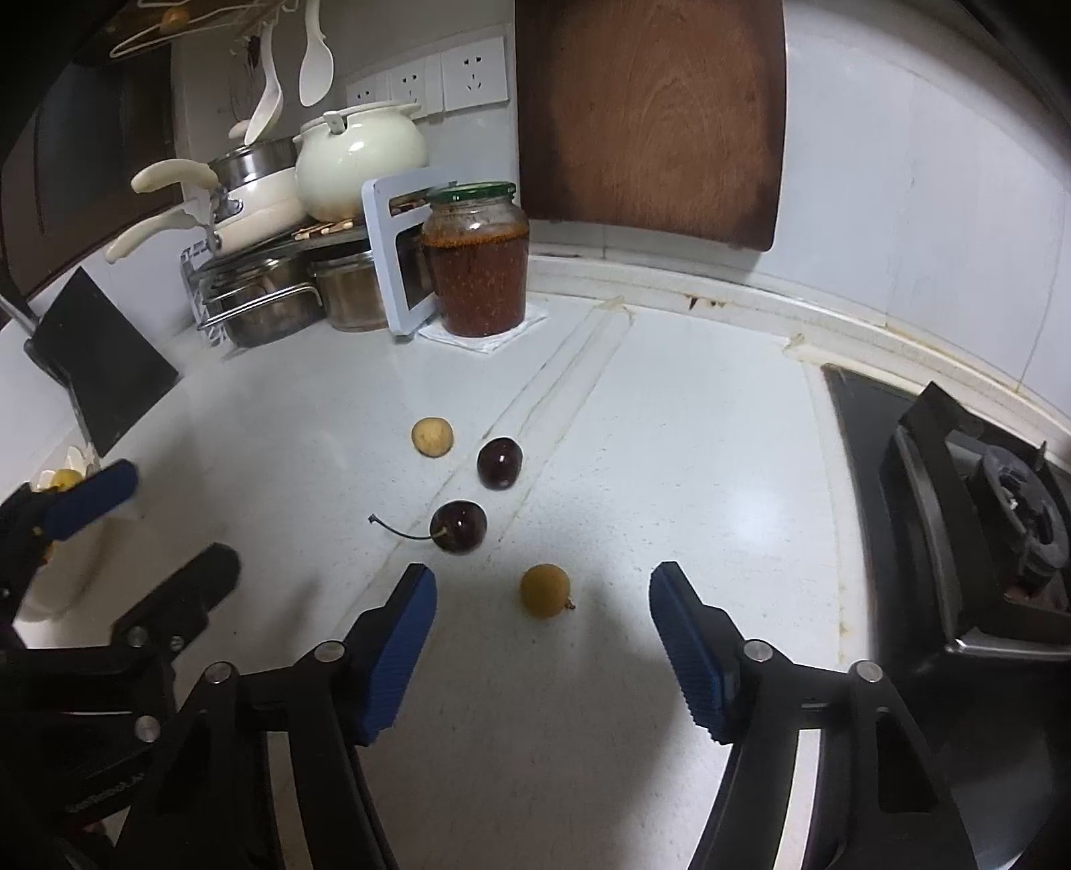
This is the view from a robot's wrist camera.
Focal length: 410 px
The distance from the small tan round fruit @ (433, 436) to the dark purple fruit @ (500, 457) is 2 in.
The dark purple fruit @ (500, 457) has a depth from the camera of 9 in.
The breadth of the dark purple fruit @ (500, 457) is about 1 in.
